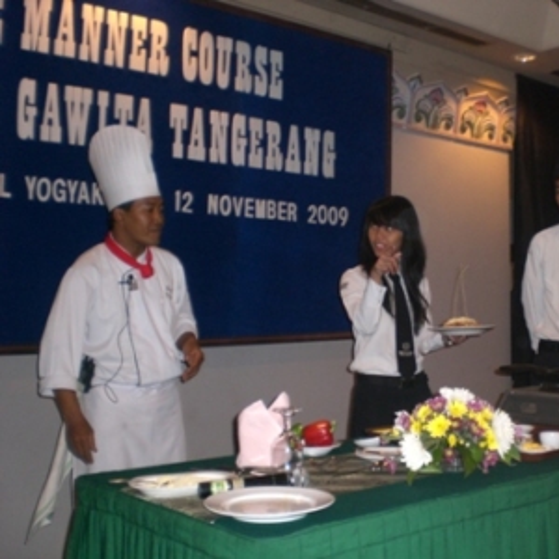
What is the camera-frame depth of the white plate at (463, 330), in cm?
295.0
